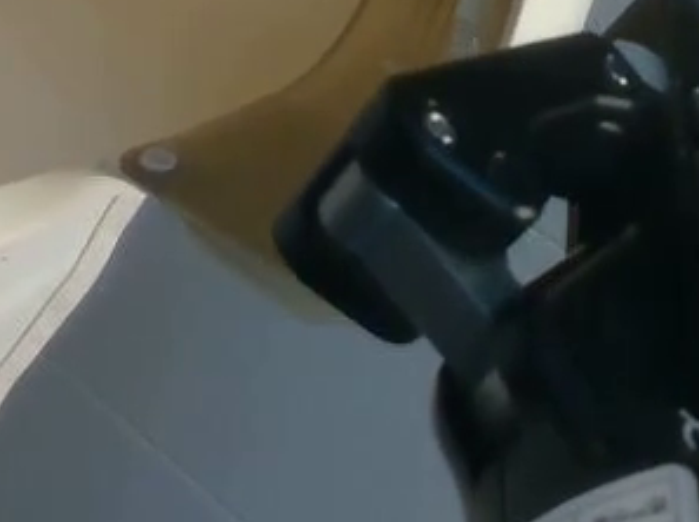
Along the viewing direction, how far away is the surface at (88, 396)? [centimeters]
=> The camera is 154.1 cm from the surface at (88, 396).
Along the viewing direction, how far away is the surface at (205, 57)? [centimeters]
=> The camera is 53.0 cm from the surface at (205, 57).
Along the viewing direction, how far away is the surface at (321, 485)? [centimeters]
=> The camera is 140.0 cm from the surface at (321, 485).
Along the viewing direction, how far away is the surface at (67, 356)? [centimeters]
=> The camera is 155.8 cm from the surface at (67, 356).
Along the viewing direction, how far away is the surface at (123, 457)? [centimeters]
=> The camera is 151.3 cm from the surface at (123, 457).
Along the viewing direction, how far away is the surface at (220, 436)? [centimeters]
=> The camera is 145.9 cm from the surface at (220, 436).
